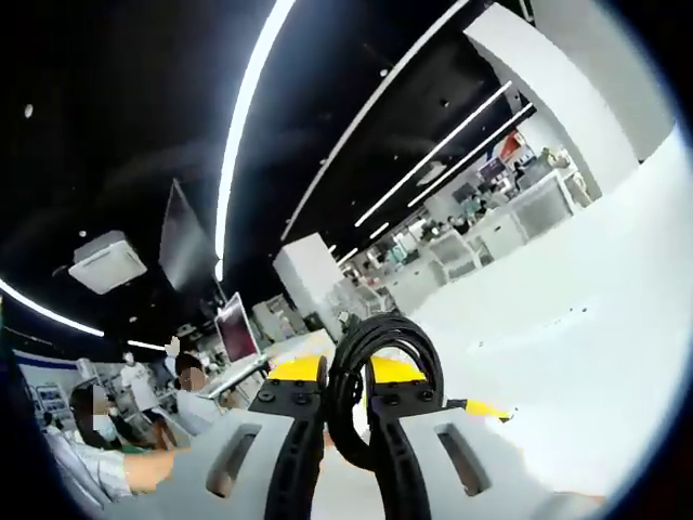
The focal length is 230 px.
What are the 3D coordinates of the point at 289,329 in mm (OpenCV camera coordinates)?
(-1365, 1741, 5390)

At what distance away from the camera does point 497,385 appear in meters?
0.250

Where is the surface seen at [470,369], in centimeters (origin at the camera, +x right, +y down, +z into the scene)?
(22.7, 20.0, 33.6)

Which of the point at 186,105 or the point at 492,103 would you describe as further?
the point at 492,103

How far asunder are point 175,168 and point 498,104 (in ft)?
17.164

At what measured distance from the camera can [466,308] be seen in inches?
23.93

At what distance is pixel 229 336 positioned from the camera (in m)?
0.851

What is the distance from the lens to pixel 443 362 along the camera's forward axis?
423 mm

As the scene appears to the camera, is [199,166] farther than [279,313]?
No

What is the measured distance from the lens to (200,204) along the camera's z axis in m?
2.348

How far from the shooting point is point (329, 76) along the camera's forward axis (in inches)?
69.29

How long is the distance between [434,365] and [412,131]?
12.590 ft

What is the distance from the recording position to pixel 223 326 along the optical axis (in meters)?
0.881

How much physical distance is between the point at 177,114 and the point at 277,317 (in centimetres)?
499.3

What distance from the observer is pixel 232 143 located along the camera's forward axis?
1.683 m

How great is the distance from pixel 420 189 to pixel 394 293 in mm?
2783

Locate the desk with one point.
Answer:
(585,325)

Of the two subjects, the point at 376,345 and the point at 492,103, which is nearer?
the point at 376,345
